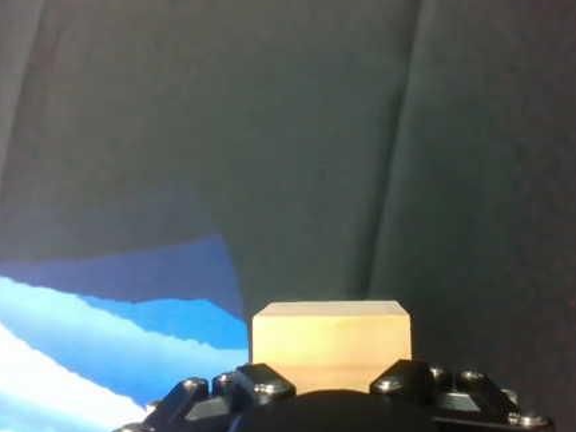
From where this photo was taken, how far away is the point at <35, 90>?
35.4 cm.
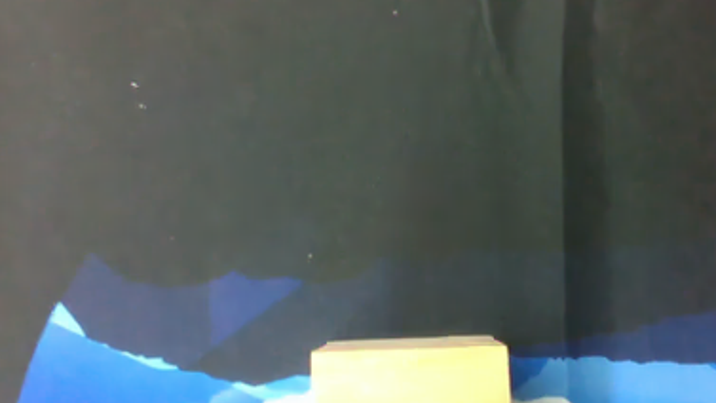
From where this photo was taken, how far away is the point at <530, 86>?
33.1 cm.
